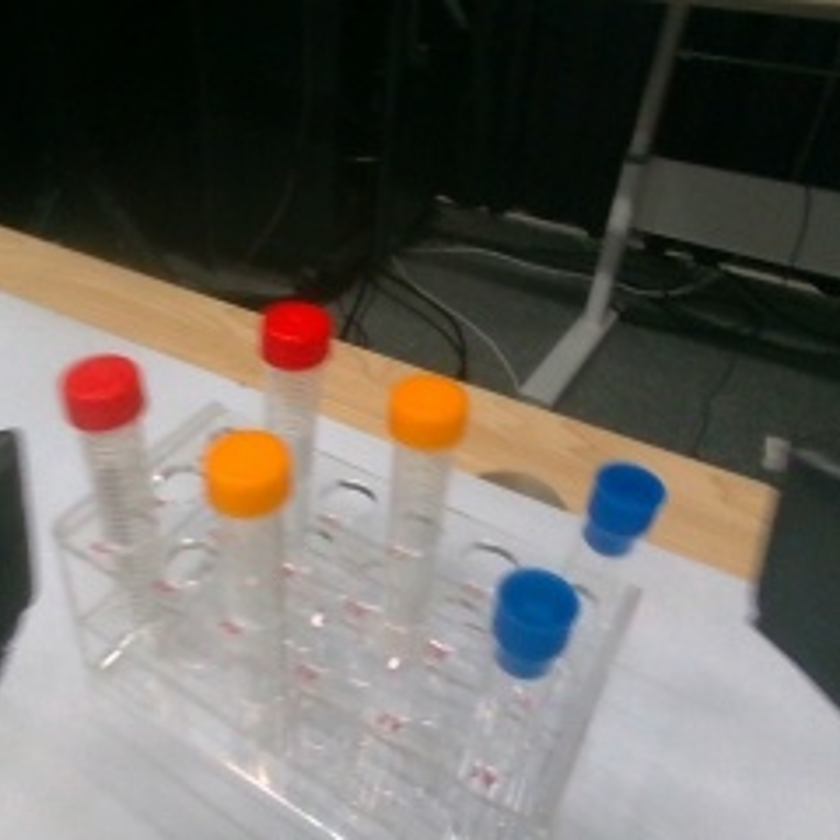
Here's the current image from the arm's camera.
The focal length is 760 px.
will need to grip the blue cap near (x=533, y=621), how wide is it ~0.014 meters.
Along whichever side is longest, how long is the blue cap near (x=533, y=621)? ~0.022 meters.
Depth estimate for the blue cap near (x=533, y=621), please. ~0.147 meters.
